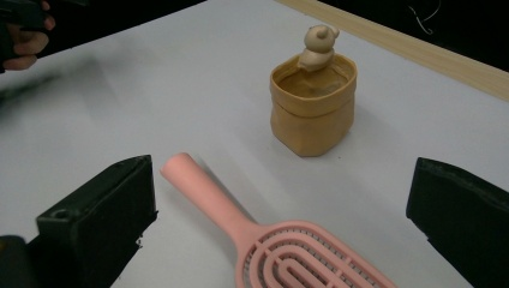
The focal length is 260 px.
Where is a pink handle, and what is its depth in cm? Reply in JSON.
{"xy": [184, 174], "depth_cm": 22.4}
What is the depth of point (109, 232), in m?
0.066
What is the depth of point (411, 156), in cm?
25.4
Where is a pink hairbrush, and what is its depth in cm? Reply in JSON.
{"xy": [292, 256], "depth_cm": 17.9}
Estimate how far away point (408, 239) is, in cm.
20.5
